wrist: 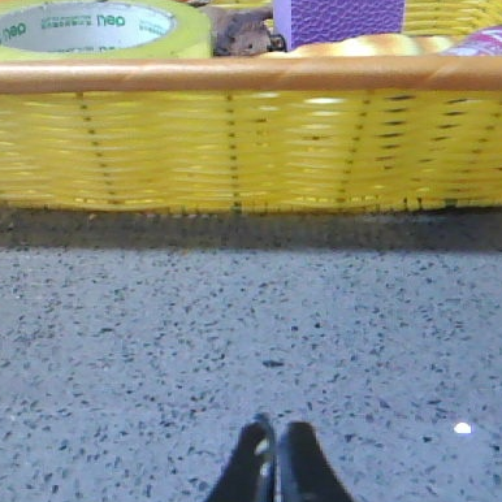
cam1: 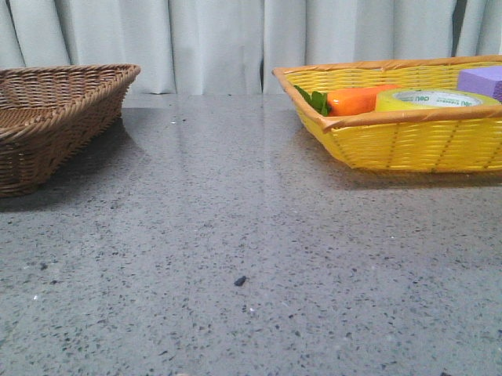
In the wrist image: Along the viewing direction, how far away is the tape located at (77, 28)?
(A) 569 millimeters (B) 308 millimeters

B

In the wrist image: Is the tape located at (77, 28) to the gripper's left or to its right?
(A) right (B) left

B

